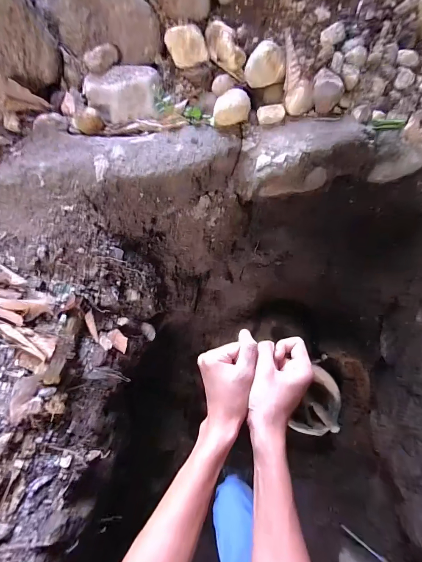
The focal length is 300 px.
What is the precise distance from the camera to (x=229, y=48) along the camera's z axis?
0.58 meters

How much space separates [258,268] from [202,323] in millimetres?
273

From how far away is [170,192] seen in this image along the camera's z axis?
605 mm

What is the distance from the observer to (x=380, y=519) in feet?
3.19

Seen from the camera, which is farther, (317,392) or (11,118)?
(317,392)

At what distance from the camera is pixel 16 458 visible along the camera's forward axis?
1.687ft

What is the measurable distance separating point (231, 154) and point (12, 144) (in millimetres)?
428

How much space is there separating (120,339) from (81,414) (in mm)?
158

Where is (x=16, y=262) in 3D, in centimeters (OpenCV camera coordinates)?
(-36.5, -3.5, 56.6)

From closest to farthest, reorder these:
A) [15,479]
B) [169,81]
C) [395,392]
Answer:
[15,479] → [169,81] → [395,392]

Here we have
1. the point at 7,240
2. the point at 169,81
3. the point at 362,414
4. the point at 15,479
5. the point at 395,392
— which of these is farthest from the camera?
the point at 362,414

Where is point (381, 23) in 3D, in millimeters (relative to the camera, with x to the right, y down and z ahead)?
(343, -517, 607)

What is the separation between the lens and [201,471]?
34.9 centimetres

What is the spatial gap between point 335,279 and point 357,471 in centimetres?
68.4

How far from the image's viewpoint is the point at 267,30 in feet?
2.04

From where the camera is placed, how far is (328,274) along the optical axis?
1.01 metres

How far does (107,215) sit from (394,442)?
96.8 cm

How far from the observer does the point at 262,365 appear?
1.219 feet

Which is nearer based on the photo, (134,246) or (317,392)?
(134,246)

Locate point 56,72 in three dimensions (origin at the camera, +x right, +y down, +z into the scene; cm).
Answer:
(-32.2, -43.5, 62.9)

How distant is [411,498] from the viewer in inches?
31.66

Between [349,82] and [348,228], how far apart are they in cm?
41.3
